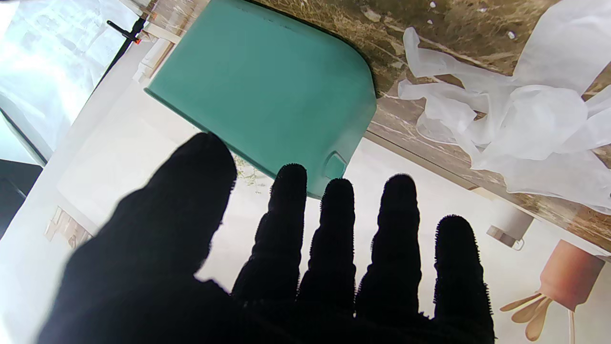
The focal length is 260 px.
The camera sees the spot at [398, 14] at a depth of 0.180 m.
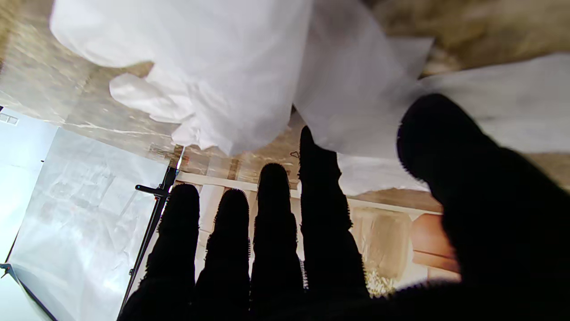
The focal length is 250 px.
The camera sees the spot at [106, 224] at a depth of 1.257 m.
